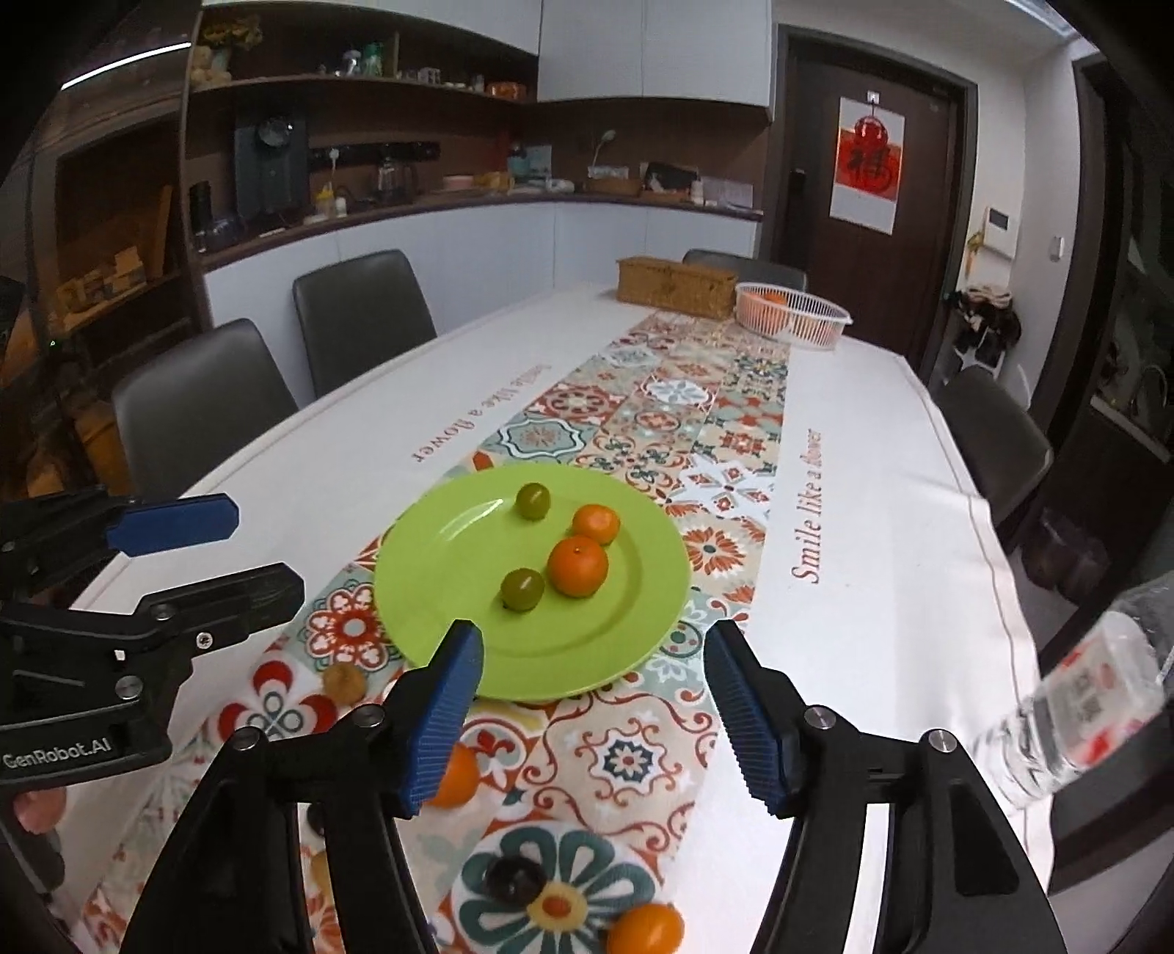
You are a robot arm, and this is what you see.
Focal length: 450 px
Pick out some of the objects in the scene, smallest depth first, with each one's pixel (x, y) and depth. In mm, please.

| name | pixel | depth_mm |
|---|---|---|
| dark cherry tomato | [518, 881] | 146 |
| green cherry tomato | [522, 589] | 278 |
| green plate | [446, 558] | 322 |
| green cherry tomato | [533, 502] | 347 |
| white plastic basket | [778, 312] | 764 |
| brown wicker basket | [698, 290] | 865 |
| gray chair | [356, 315] | 937 |
| gray chair | [747, 269] | 1056 |
| black coffee machine | [397, 178] | 1219 |
| brown wicker basket | [628, 188] | 1646 |

